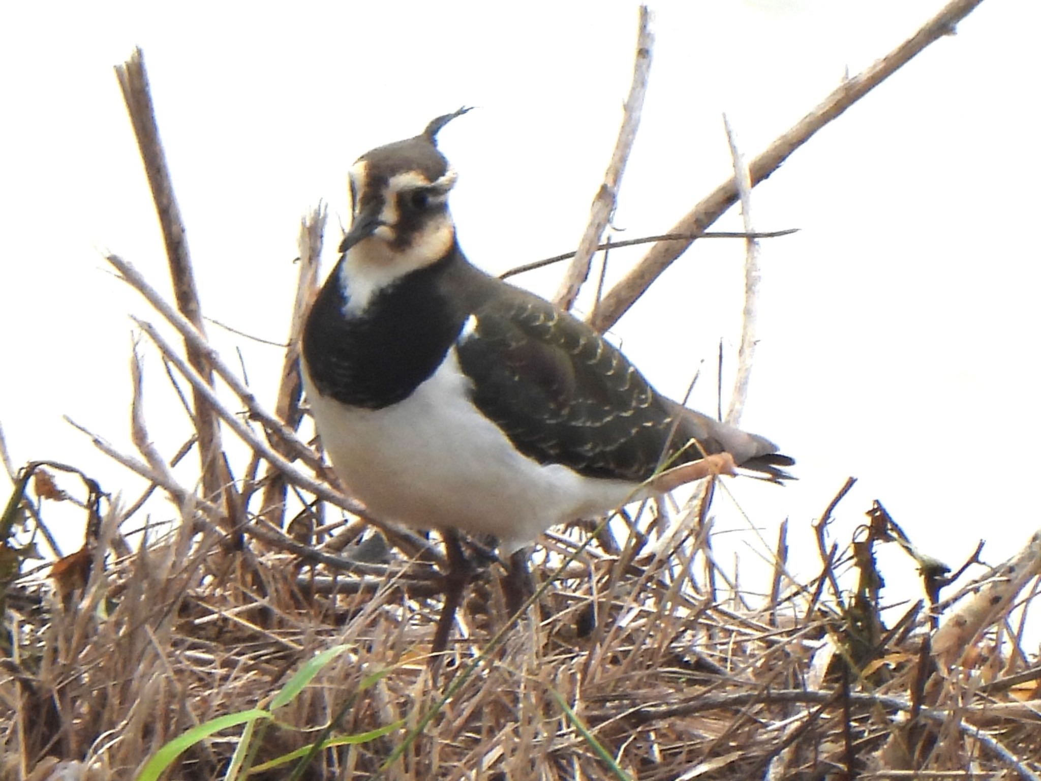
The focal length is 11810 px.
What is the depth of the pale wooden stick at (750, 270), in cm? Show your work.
Edges: (730, 121), (734, 425)
Actual span ≈ 14.6 cm
Span in pixels = √((734 - 730)² + (425 - 121)²) = 304 px
Distance = focal length · actual span / span in pixels = 11810 · 14.6 / 304 = 567.2 cm
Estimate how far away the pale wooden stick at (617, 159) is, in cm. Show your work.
Edges: (652, 13), (566, 310)
Actual span ≈ 14.9 cm
Span in pixels = √((652 - 566)² + (310 - 13)²) = 309 px
Distance = focal length · actual span / span in pixels = 11810 · 14.9 / 309 = 569.5 cm
